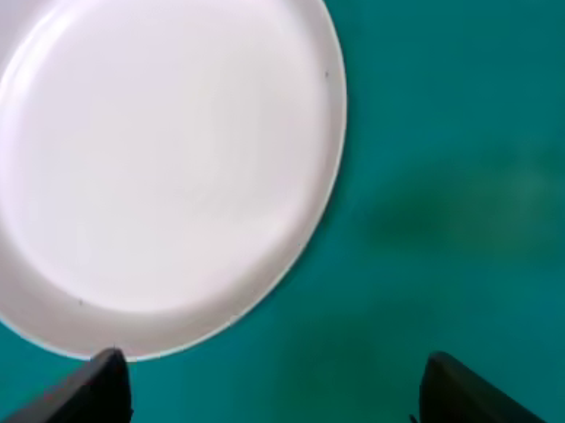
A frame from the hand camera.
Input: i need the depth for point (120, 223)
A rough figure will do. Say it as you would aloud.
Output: two hundred eight millimetres
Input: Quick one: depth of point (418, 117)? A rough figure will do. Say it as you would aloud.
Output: one hundred eighty-four millimetres
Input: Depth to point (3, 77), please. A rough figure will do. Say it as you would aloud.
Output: two hundred thirty-one millimetres
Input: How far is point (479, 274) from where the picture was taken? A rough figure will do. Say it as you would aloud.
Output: one hundred seventy-four millimetres
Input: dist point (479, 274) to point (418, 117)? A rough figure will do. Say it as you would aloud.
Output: sixty-three millimetres
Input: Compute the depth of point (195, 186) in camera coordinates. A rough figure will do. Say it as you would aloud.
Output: two hundred one millimetres
